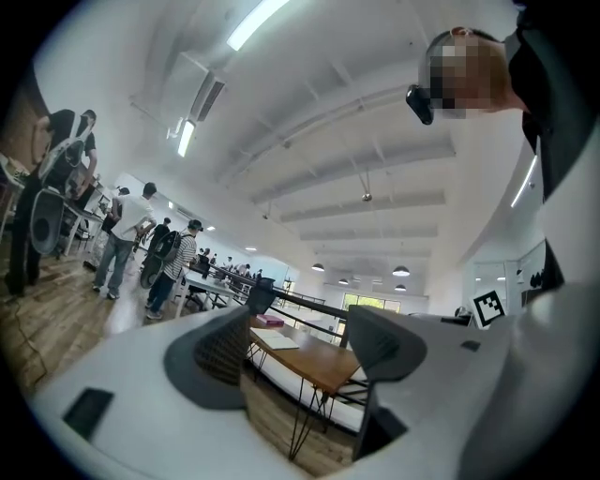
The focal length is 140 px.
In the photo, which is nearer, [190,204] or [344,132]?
[344,132]

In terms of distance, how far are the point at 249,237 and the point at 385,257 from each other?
5268mm

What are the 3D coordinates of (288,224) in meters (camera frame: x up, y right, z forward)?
(0.578, -0.496, 5.879)

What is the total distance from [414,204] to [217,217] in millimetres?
5511

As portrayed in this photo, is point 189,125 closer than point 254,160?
Yes

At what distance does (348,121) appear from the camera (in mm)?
1829

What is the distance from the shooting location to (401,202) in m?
3.044

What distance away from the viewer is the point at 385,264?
18.116ft

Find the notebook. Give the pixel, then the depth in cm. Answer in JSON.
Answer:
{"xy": [276, 341], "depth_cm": 73.6}

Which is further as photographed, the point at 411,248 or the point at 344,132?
the point at 411,248

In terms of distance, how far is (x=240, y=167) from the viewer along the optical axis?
122.44 inches

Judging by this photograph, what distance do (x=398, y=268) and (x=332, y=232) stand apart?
2737 mm

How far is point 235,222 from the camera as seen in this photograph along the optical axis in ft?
14.765

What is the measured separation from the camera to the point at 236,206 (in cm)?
446.8

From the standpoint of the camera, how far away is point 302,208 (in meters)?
4.743

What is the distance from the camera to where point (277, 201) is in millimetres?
4636

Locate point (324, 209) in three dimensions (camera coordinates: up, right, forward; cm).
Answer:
(93.2, 80.1, 447.3)

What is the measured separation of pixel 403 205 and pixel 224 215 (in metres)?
5.140
